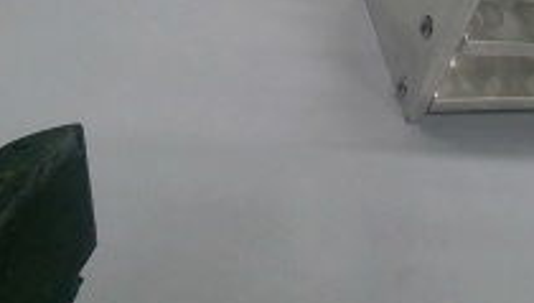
Q: For the log: distance between the spot at pixel (74,90) and the spot at pixel (316,255) (mm)? Return JSON.
A: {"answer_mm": 109}
Q: How far is the spot at pixel (87,54) from me, looking through this camera (mm)? Return JSON.
A: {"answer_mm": 222}
Q: Tell me the distance from the viewpoint to the spot at pixel (222,56). I need it in mm. Return JSON.
A: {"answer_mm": 231}
Q: Which is farther out, the spot at pixel (174,269) or the spot at pixel (74,90)? Return JSON.
A: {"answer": "spot at pixel (74,90)"}
Q: Give an estimate of the distance between the spot at pixel (222,56) and the spot at pixel (87,54). I need it in mm. Return JSON.
A: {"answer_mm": 54}
Q: Need the farther of the spot at pixel (304,163) and the spot at pixel (245,32) from the camera. Return JSON.
A: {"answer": "spot at pixel (245,32)"}
